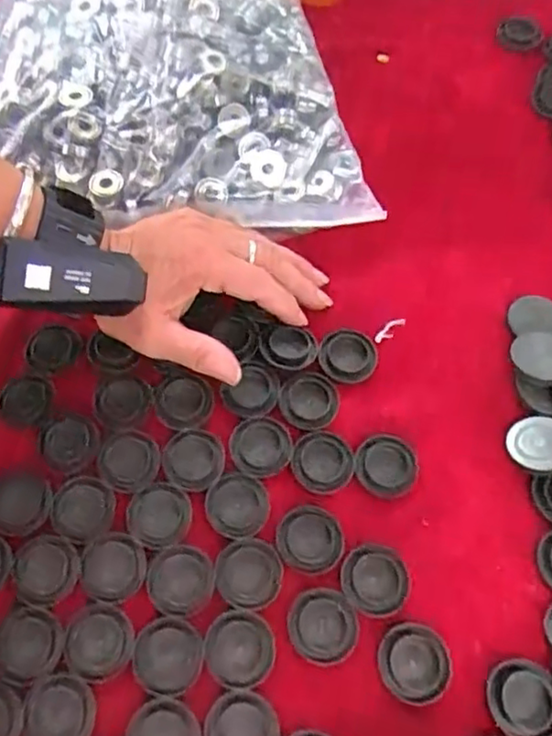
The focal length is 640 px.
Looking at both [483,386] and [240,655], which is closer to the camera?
[240,655]

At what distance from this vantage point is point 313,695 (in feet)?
0.996

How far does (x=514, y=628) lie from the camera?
0.321m

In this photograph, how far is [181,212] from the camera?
382 millimetres

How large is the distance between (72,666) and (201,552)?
0.078 meters

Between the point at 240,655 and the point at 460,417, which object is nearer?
the point at 240,655

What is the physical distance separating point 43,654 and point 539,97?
1.530ft

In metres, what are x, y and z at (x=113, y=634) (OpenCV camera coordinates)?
(-0.078, 0.127, 0.308)

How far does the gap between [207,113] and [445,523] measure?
28.1 cm

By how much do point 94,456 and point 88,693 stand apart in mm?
111

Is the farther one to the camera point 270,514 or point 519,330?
point 519,330

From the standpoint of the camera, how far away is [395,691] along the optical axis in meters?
0.307

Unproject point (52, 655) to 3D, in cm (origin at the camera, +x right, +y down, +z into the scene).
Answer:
(-10.6, 13.5, 30.3)

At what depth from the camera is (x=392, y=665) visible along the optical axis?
31.1 cm

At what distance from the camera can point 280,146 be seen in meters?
0.399

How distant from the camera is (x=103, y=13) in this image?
1.338ft

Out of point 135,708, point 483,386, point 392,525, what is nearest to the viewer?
point 135,708

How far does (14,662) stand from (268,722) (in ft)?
0.399

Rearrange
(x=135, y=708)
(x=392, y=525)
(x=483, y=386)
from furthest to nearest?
1. (x=483, y=386)
2. (x=392, y=525)
3. (x=135, y=708)

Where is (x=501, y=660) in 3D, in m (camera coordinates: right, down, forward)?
(0.104, 0.136, 0.315)

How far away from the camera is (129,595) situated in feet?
1.037

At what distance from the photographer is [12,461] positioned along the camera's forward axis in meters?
0.340

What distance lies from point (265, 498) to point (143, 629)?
0.283ft
